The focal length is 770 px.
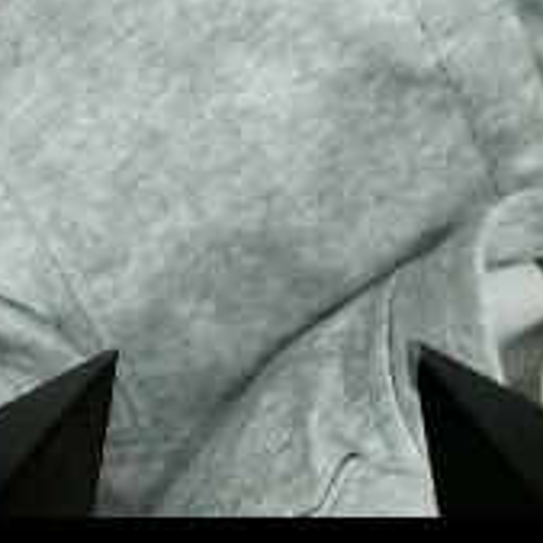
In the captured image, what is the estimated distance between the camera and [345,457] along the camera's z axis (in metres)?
0.217

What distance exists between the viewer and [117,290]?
9.70 inches

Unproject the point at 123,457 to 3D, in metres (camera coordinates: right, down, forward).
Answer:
(-0.046, 0.059, 0.242)

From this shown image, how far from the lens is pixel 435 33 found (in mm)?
253

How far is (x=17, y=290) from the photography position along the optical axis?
9.24 inches

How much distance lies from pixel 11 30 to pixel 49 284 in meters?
0.077

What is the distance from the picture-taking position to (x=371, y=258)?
0.264m

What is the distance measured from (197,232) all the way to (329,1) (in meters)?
0.084

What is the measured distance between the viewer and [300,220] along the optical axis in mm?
257

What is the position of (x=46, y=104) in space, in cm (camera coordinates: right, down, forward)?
(-6.9, -5.1, 23.4)

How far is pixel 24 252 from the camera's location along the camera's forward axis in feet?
0.780

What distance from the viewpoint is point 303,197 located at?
256 millimetres

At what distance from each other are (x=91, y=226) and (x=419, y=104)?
0.115 metres

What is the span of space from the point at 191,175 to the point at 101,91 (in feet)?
0.125

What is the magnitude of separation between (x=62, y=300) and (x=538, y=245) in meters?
0.159

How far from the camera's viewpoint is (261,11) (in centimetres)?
23.9

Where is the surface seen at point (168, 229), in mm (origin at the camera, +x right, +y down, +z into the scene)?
(-33, -14, 249)
